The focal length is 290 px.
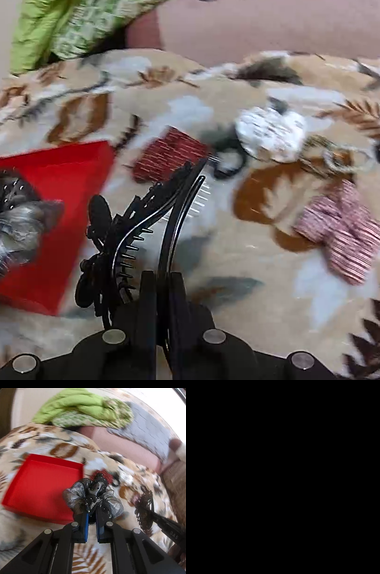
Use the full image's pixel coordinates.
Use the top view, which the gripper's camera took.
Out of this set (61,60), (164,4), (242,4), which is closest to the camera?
(242,4)

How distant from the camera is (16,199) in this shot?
170 millimetres

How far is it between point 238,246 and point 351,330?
0.130 metres

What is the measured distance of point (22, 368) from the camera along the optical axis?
0.054 meters

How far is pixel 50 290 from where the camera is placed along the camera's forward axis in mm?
260

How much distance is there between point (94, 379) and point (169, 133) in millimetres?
312

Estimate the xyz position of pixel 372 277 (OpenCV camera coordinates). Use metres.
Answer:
(0.168, 0.075, 0.213)

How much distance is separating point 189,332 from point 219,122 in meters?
0.345

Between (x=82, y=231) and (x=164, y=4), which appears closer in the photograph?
(x=82, y=231)

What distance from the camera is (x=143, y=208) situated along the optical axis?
135 millimetres

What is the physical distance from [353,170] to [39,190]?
42.3cm

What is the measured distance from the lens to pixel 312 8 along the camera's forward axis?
0.423 meters

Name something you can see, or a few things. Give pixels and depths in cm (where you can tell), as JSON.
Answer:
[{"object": "white scrunchie", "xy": [272, 132], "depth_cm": 30.8}, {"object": "black lacy hair comb clip", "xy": [143, 218], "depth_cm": 13.2}, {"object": "red box", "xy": [64, 237], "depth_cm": 30.9}, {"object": "beaded ring", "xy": [339, 158]}, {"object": "red striped bow", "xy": [171, 155], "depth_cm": 32.3}, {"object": "pink striped bow", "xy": [344, 232], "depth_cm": 22.8}]

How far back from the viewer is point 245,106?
0.415 m

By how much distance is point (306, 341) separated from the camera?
19.0 centimetres

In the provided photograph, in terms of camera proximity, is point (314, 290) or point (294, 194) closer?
point (314, 290)

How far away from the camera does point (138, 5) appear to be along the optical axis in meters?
0.496

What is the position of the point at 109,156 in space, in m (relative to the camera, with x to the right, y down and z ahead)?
(-0.108, -0.045, 0.377)
